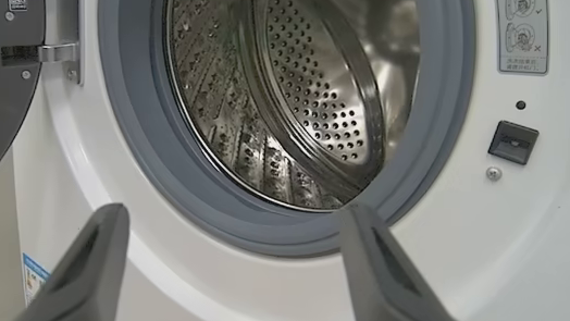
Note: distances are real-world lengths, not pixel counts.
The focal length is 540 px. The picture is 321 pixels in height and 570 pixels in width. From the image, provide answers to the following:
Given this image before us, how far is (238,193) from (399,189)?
0.212m

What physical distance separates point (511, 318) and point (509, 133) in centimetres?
11.3

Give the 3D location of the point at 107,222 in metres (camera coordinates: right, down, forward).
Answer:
(-0.033, 0.011, 0.094)

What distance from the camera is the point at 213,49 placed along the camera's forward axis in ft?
2.510

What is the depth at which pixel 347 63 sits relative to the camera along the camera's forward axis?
764 mm

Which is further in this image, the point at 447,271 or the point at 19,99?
the point at 19,99

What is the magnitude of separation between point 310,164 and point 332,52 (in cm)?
16.1

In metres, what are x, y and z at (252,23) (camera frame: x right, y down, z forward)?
(-0.053, -0.208, 0.818)

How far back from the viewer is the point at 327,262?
0.431m

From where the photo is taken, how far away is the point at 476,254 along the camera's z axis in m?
0.362

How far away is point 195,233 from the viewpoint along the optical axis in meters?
0.501

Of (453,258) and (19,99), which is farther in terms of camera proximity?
(19,99)

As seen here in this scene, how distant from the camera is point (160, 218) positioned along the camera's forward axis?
0.521 metres

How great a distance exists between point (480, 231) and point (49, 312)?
32.6cm

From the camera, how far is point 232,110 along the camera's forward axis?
767 millimetres

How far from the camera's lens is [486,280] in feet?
1.171

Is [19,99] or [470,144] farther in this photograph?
[19,99]

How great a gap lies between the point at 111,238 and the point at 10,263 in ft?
2.943

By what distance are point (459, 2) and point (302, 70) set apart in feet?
1.573

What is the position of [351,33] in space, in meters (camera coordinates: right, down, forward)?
(0.086, -0.173, 0.752)

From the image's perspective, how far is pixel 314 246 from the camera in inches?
16.90
